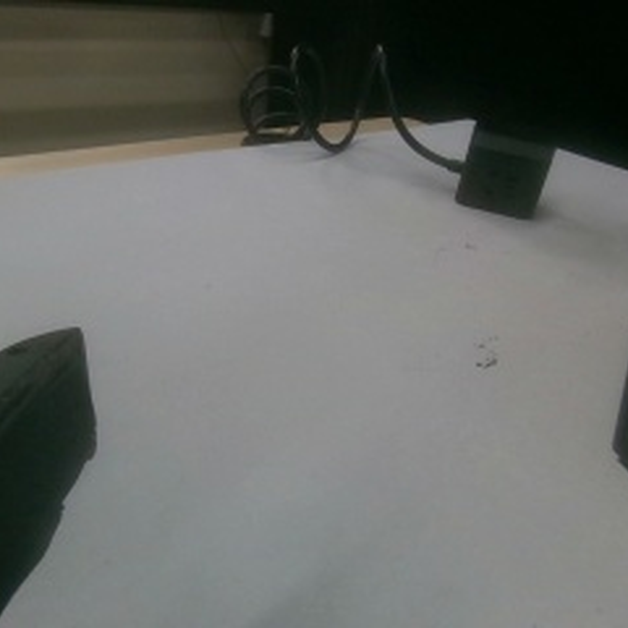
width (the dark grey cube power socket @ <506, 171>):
0.05m.
